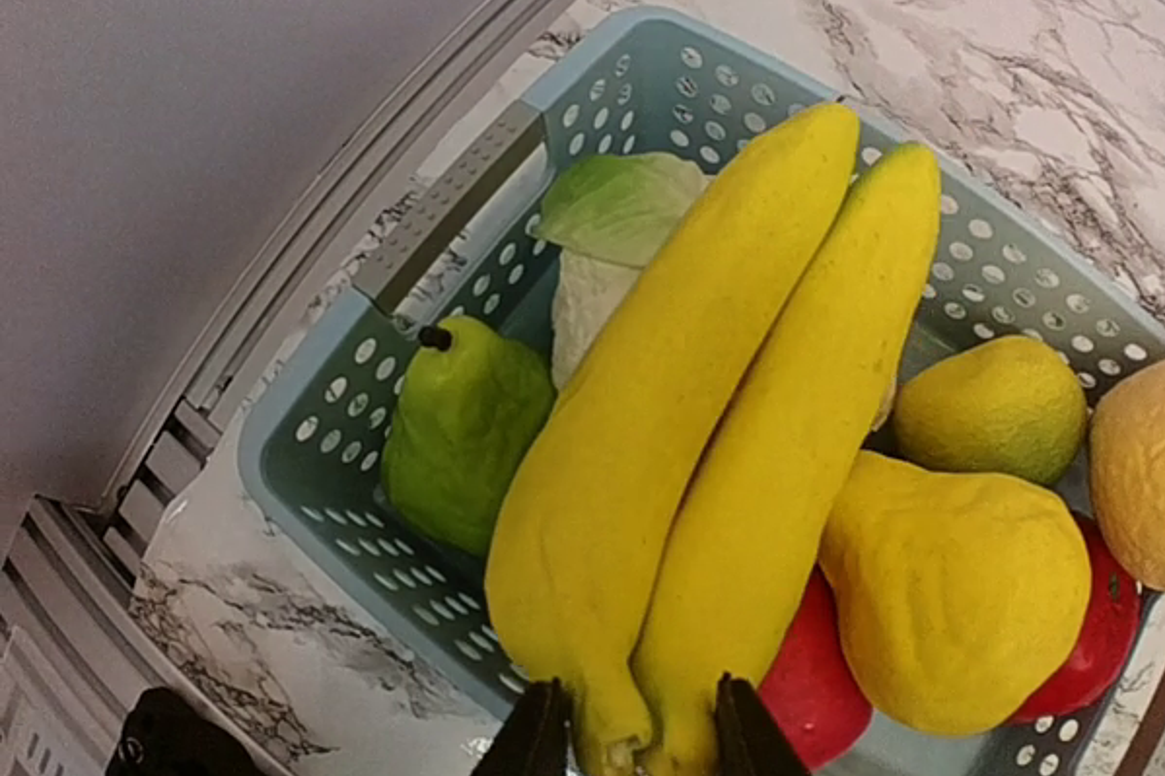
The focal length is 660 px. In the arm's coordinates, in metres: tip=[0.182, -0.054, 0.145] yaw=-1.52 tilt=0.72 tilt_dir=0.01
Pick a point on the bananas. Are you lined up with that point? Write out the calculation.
Bananas: at (741, 452)
Spot straight below the gripper: (641, 708)
Gap right in the image ≈ 0.017 m
Gap up in the image ≈ 0.040 m
Image right, in the arm's axes = (cos(yaw), sin(yaw)) = (cos(-1.52), sin(-1.52)) = (0.051, -0.999)
Image up, in the arm's axes = (-sin(yaw), cos(yaw)) = (0.999, 0.051)
Move = gap right · image right + gap up · image up = 0.017 · (0.051, -0.999) + 0.040 · (0.999, 0.051) = (0.041, -0.015) m
New position = tip + move = (0.182, -0.054) + (0.041, -0.015) = (0.223, -0.069) m
Distance to move = √(0.041² + (-0.015)²) = 0.044 m
Lined up (within 0.02 m)? 0.044 ≥ 0.02, so no
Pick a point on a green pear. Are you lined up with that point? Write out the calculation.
Green pear: at (458, 442)
Spot straight below the gripper: (641, 708)
Gap right in the image ≈ -0.046 m
Gap up in the image ≈ 0.055 m
Image right, in the arm's axes = (cos(yaw), sin(yaw)) = (cos(-1.52), sin(-1.52)) = (0.051, -0.999)
Image up, in the arm's axes = (-sin(yaw), cos(yaw)) = (0.999, 0.051)
Move = gap right · image right + gap up · image up = -0.046 · (0.051, -0.999) + 0.055 · (0.999, 0.051) = (0.053, 0.049) m
New position = tip + move = (0.182, -0.054) + (0.053, 0.049) = (0.235, -0.005) m
Distance to move = √(0.053² + 0.049²) = 0.072 m
Lined up (within 0.02 m)? 0.072 ≥ 0.02, so no
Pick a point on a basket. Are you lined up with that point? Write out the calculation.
Basket: at (671, 80)
Spot straight below the gripper: (641, 708)
Gap right in the image ≈ 0.018 m
Gap up in the image ≈ 0.197 m
Image right, in the arm's axes = (cos(yaw), sin(yaw)) = (cos(-1.52), sin(-1.52)) = (0.051, -0.999)
Image up, in the arm's axes = (-sin(yaw), cos(yaw)) = (0.999, 0.051)
Move = gap right · image right + gap up · image up = 0.018 · (0.051, -0.999) + 0.197 · (0.999, 0.051) = (0.198, -0.008) m
New position = tip + move = (0.182, -0.054) + (0.198, -0.008) = (0.380, -0.062) m
Distance to move = √(0.198² + (-0.008)²) = 0.198 m
Lined up (within 0.02 m)? 0.198 ≥ 0.02, so no
